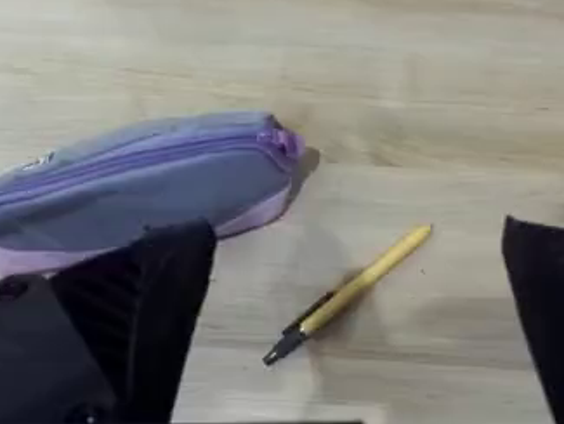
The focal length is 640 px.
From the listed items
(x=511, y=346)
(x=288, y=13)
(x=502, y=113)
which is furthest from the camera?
(x=288, y=13)

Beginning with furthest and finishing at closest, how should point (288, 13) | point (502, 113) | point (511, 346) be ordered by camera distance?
point (288, 13)
point (502, 113)
point (511, 346)

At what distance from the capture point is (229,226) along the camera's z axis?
44.6cm

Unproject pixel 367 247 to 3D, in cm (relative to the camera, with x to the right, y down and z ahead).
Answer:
(6.1, 2.5, 44.7)

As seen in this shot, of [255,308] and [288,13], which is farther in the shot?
[288,13]

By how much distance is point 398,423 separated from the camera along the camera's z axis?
42.1 centimetres

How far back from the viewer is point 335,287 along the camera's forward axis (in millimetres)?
445

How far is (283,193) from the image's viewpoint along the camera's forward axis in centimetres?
43.7

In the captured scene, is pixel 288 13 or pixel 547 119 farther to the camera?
pixel 288 13

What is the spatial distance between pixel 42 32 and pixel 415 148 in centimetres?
30.7

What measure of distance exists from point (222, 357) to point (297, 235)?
0.098 metres

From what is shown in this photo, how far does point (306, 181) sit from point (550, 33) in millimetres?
218

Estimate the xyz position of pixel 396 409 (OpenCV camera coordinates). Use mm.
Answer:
(77, 132, 423)

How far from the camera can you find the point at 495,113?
453mm

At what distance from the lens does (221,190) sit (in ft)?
1.332

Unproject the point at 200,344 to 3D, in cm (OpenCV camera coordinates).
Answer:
(-5.5, 9.1, 45.1)

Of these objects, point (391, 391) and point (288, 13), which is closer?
point (391, 391)

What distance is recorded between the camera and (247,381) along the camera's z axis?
1.448 feet

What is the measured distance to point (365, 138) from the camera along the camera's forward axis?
46.4 cm

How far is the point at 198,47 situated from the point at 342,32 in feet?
0.368

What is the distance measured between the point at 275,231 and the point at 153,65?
16.3 centimetres

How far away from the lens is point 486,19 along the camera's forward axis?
0.469m

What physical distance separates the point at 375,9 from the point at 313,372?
0.903 feet
